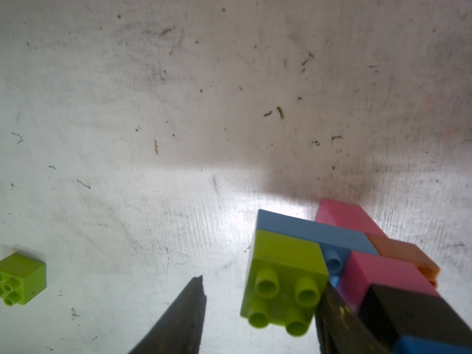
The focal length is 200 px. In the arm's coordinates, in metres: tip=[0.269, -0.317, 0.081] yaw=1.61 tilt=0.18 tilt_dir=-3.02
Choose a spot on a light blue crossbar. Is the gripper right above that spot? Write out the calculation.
Light blue crossbar: at (312, 232)
Spot straight below the gripper: (259, 288)
Gap right in the image ≈ 0.027 m
Gap up in the image ≈ 0.022 m
Image right, in the arm's axes = (cos(yaw), sin(yaw)) = (cos(1.61), sin(1.61)) = (-0.039, 0.999)
Image up, in the arm's axes = (-sin(yaw), cos(yaw)) = (-0.999, -0.039)
Move = gap right * image right + gap up * image up = 0.027 * (-0.039, 0.999) + 0.022 * (-0.999, -0.039) = (-0.023, 0.026) m
Goal = tip + move = (0.269, -0.317) + (-0.023, 0.026) = (0.246, -0.291) m
Distance to move = sqrt((-0.023)^2 + 0.026^2) = 0.035 m
Lined up (within 0.02 m)? 0.035 >= 0.02, so no
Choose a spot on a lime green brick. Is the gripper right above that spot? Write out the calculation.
Lime green brick: at (287, 260)
Spot straight below the gripper: (259, 288)
Gap right in the image ≈ 0.012 m
Gap up in the image ≈ 0.023 m
Image right, in the arm's axes = (cos(yaw), sin(yaw)) = (cos(1.61), sin(1.61)) = (-0.039, 0.999)
Image up, in the arm's axes = (-sin(yaw), cos(yaw)) = (-0.999, -0.039)
Move = gap right * image right + gap up * image up = 0.012 * (-0.039, 0.999) + 0.023 * (-0.999, -0.039) = (-0.023, 0.011) m
Goal = tip + move = (0.269, -0.317) + (-0.023, 0.011) = (0.246, -0.306) m
Distance to move = sqrt((-0.023)^2 + 0.011^2) = 0.025 m
Lined up (within 0.02 m)? 0.025 >= 0.02, so no
